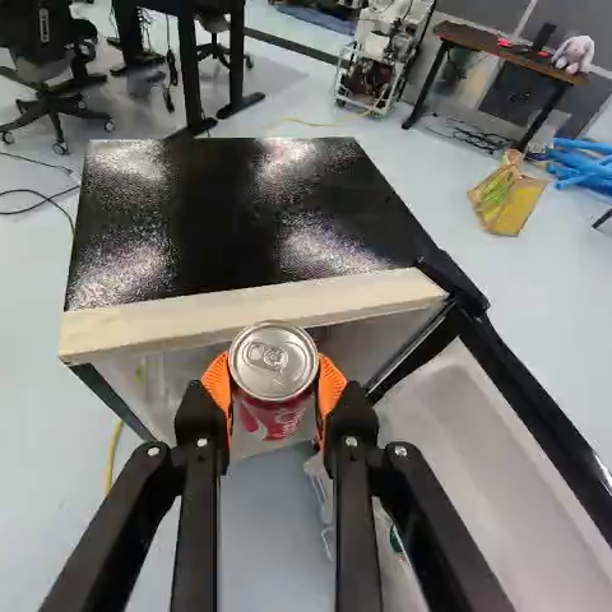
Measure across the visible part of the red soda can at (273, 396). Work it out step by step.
Actual size ≈ 8.4 cm
Opposite edges: (273, 321), (273, 440)
Size in the image = 440 - 321 = 119 px
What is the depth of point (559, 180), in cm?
242.2
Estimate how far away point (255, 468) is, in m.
0.960
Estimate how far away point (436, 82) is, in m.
2.721
